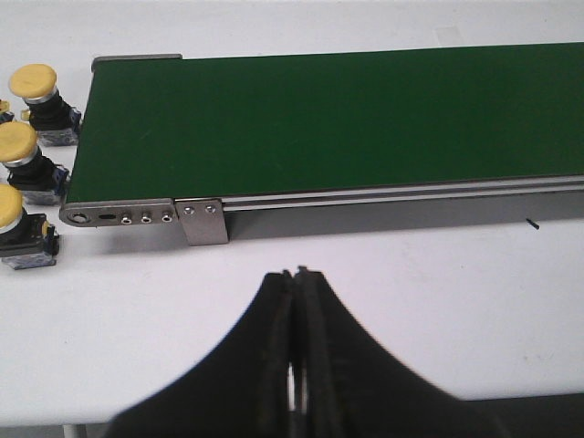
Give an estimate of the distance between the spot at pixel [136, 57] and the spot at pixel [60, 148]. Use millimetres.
Looks like 118 mm.
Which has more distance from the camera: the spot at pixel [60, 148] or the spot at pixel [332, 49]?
The spot at pixel [332, 49] is deeper.
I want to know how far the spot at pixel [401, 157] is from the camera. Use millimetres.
It's roughly 351 mm from the lens.
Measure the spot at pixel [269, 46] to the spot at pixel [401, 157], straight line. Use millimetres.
About 251 mm, straight-line.
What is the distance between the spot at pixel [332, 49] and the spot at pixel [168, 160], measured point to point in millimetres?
About 271 mm apart.
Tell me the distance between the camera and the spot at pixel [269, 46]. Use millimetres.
That's 523 mm.
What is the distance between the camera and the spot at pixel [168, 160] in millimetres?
344 mm, roughly.
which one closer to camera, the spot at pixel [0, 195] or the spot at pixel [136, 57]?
The nearer one is the spot at pixel [0, 195].
